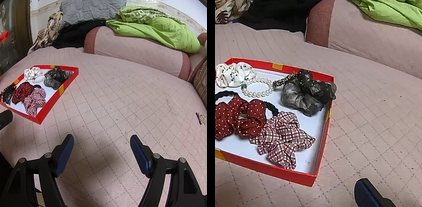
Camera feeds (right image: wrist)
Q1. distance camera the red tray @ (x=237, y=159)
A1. Roughly 20 cm.

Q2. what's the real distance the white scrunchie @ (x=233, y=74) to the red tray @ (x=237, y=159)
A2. Roughly 20 cm.

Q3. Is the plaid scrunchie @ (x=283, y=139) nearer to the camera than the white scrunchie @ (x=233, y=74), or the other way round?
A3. The plaid scrunchie.

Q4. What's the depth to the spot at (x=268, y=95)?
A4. Roughly 33 cm.

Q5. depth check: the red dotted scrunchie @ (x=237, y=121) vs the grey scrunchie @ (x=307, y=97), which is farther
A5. The grey scrunchie.

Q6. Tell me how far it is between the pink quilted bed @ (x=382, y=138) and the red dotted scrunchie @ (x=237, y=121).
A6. Roughly 26 cm.

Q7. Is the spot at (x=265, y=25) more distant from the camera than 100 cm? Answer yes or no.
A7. No.

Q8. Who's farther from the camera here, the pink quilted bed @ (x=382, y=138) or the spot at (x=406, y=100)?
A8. The spot at (x=406, y=100).

